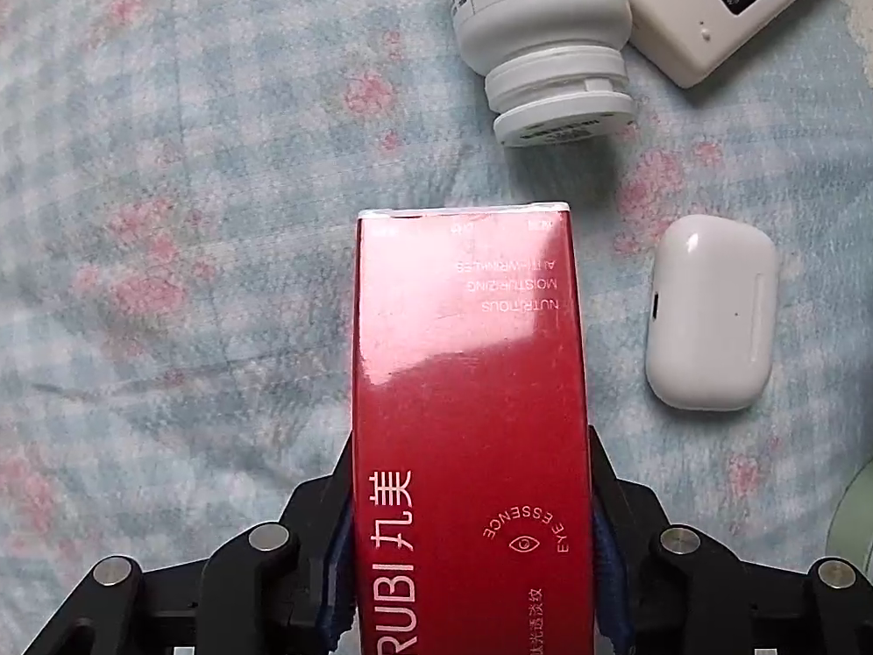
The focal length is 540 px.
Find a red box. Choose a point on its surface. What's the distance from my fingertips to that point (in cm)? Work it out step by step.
Where the fingertips would meet: pixel (476, 442), depth ≈ 13.1 cm
Red box: pixel (473, 487), depth ≈ 8.4 cm
Forward = object depth − fingertip depth = 8.4 − 13.1 = -4.7 cm
Right of the fingertips ≈ 0.0 cm
Down from the fingertips ≈ -0.5 cm
Straight-line distance = √(forward² + right² + down²) = √((-4.7)² + 0.0² + (-0.5)²) = 4.7 cm
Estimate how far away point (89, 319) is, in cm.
14.0
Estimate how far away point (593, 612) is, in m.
0.080
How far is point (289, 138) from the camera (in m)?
0.146
